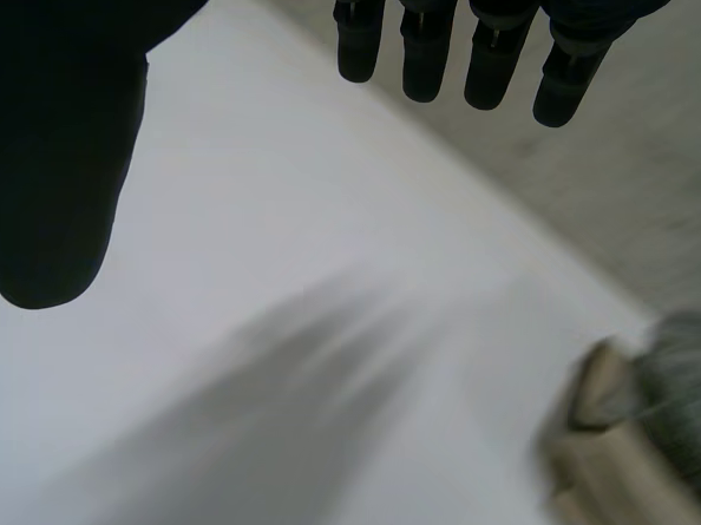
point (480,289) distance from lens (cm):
43.0
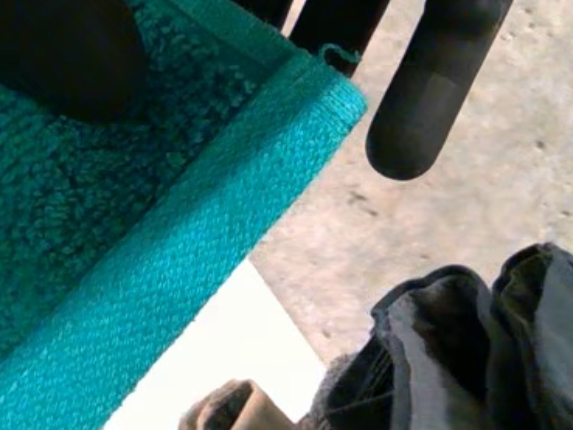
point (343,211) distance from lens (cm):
52.2
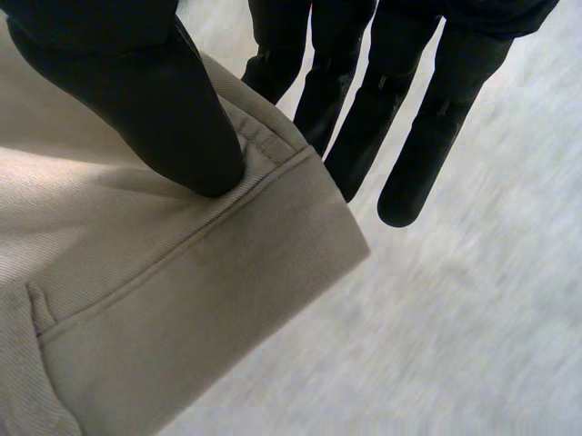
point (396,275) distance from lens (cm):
64.6
